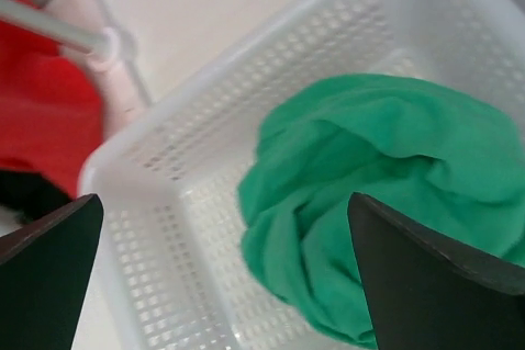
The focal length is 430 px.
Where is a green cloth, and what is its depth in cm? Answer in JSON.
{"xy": [415, 144], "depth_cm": 24.2}
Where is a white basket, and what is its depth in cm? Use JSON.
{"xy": [212, 346], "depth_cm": 38.4}
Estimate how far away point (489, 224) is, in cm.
23.3
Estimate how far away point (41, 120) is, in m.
0.42
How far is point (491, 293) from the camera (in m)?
0.07
